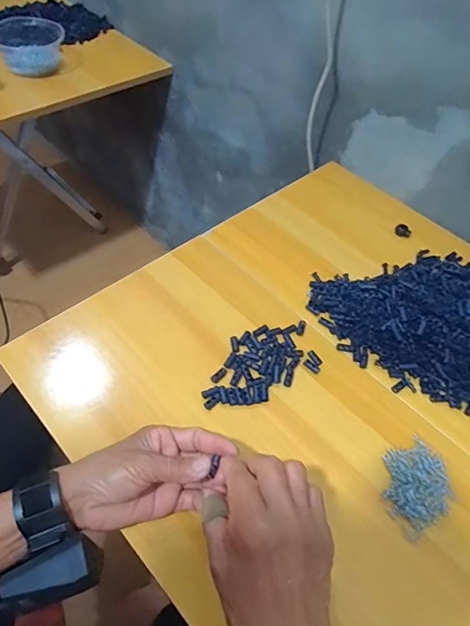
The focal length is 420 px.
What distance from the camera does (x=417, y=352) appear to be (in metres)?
0.480

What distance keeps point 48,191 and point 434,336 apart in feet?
3.307

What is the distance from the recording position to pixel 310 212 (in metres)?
0.637

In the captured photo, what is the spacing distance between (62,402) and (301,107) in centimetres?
61.4

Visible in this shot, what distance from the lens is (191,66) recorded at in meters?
0.848

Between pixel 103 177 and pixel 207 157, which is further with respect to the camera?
pixel 103 177

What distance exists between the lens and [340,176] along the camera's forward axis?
69.5 cm

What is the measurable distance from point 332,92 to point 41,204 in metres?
0.802

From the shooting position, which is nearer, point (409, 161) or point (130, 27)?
point (409, 161)

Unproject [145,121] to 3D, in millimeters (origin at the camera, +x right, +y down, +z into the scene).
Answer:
(-278, -592, 1302)

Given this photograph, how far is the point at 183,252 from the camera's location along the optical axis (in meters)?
0.551

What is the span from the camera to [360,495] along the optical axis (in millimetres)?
399

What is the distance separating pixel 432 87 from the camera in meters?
0.591

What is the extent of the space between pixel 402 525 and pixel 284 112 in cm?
67.3

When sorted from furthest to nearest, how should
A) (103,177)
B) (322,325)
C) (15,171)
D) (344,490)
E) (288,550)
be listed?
(103,177) > (15,171) > (322,325) > (344,490) > (288,550)

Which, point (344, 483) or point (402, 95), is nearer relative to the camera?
point (344, 483)

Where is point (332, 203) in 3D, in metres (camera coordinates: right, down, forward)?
(0.144, -0.164, 0.655)

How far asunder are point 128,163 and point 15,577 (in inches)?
53.88

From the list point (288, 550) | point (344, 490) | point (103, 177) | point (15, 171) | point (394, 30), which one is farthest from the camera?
point (103, 177)

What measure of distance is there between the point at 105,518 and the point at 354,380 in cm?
28.8

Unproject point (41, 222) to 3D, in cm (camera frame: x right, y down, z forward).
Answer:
(-53.9, -25.1, 114.3)

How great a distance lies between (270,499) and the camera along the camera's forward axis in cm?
27.1

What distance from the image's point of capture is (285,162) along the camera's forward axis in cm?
84.9
